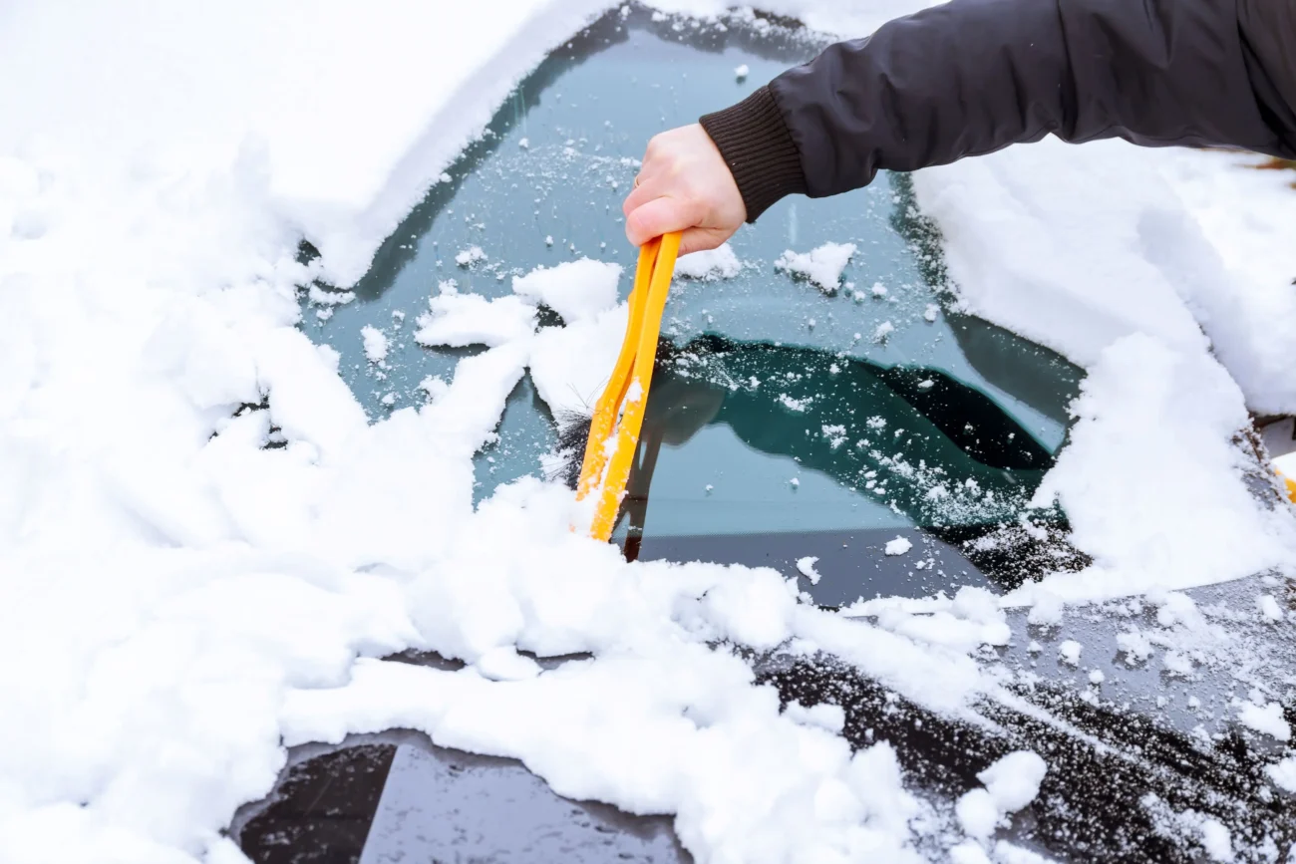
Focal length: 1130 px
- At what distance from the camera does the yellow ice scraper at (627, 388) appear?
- 96 cm
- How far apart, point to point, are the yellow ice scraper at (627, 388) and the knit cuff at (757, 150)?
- 24 cm
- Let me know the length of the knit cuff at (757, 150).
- 9 cm
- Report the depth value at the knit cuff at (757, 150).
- 99 cm
